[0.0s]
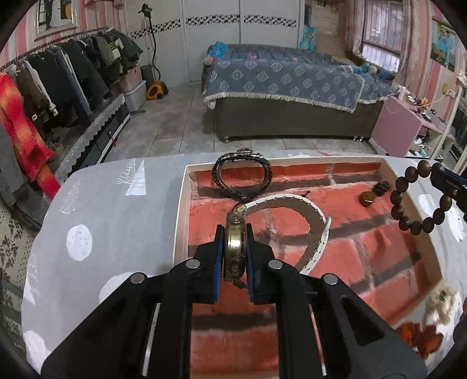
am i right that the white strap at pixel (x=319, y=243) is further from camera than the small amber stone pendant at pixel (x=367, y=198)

No

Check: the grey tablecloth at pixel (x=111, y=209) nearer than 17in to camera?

Yes

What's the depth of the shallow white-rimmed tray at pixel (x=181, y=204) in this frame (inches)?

About 7.6in

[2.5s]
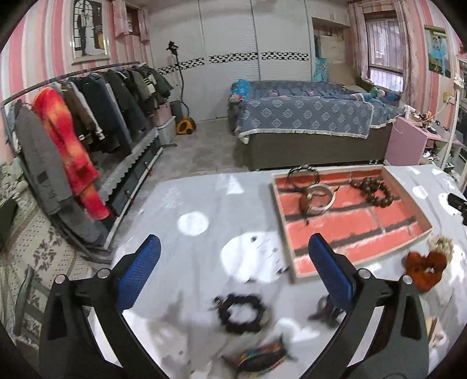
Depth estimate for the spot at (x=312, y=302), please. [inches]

About 7.7in

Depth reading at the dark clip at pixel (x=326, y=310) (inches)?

About 7.1in

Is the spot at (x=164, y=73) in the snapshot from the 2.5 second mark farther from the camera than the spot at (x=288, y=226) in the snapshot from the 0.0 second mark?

Yes

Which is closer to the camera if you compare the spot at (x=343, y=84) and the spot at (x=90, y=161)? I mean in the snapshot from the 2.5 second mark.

The spot at (x=90, y=161)

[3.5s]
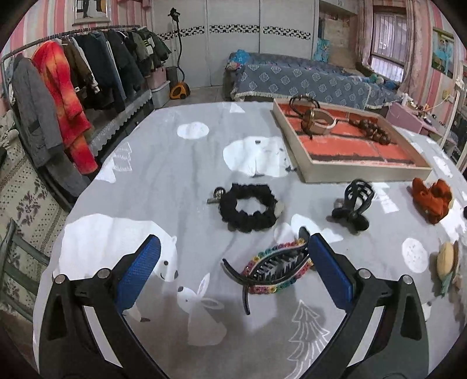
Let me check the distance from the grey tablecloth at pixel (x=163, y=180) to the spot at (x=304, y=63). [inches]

About 131.5in

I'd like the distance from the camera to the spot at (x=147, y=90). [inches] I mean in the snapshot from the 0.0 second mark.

About 94.0in

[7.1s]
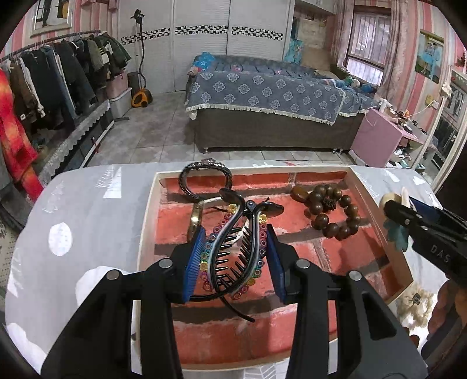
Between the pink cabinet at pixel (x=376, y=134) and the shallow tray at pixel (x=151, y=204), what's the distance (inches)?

About 75.9in

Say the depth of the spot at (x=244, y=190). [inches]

About 10.6in

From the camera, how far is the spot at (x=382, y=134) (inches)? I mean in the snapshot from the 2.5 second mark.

About 55.0in

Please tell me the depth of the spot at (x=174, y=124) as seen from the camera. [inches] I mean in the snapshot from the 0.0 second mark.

About 72.0in

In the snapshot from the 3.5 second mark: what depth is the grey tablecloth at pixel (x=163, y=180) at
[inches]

About 8.8in

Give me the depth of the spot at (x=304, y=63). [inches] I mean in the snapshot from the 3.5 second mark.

About 95.6in

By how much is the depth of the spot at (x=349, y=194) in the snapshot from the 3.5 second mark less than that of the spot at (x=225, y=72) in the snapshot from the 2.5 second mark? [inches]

103.7in

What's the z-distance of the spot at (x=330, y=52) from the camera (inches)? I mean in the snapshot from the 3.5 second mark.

About 94.5in

